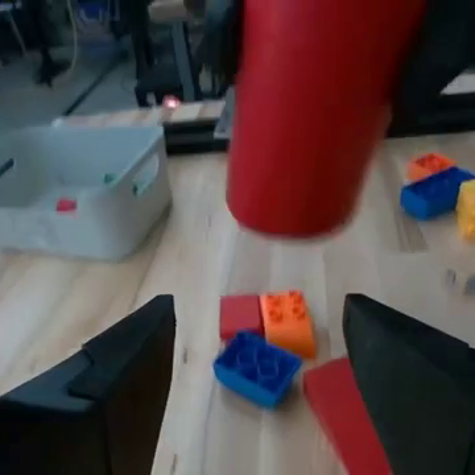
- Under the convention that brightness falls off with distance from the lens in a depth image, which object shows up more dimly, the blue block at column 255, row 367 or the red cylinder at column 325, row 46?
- The blue block.
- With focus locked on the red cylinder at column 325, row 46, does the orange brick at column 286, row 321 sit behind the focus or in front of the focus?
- Behind the focus.
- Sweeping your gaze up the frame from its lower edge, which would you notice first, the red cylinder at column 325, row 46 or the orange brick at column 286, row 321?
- The orange brick.
